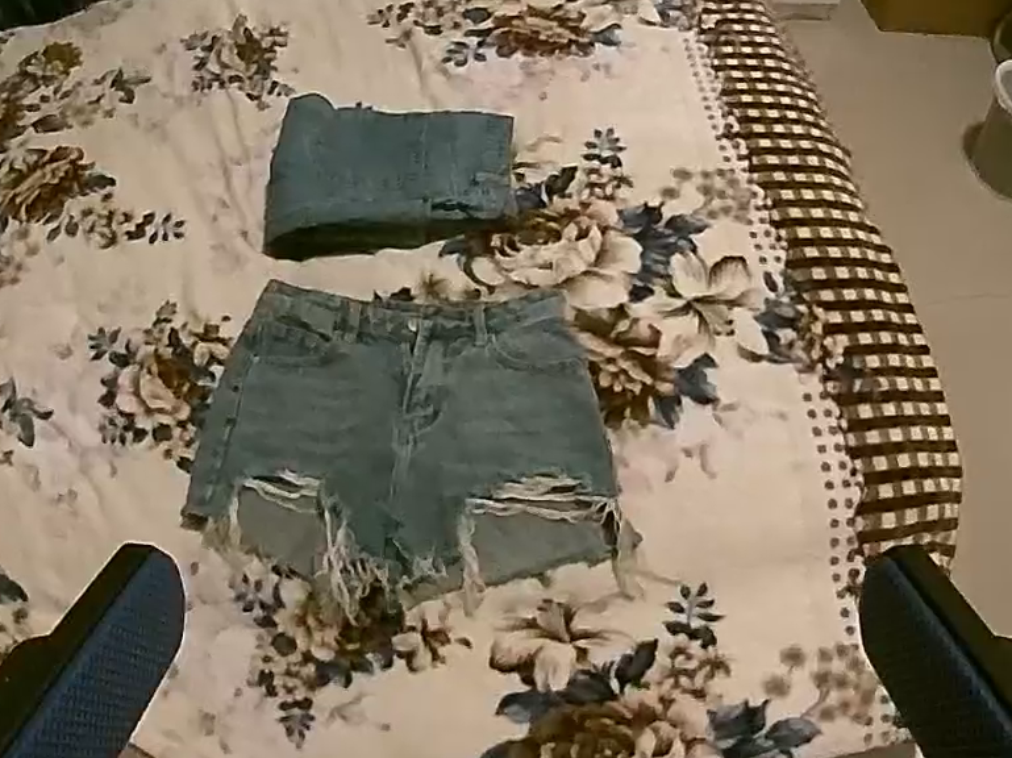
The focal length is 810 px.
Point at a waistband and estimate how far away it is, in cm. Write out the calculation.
Pixel: (348, 317)
Edge pixels: (256, 307), (564, 319)
Size in pixels = √((564 − 256)² + (319 − 307)²) = 308 px
True size ≈ 34.7 cm
Depth = focal length × true size / size in pixels = 810 × 34.7 / 308 = 91.3 cm
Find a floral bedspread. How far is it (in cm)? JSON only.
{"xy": [12, 275], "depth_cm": 93.2}
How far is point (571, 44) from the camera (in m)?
1.150
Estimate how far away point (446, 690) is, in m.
0.694
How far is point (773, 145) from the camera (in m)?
1.019
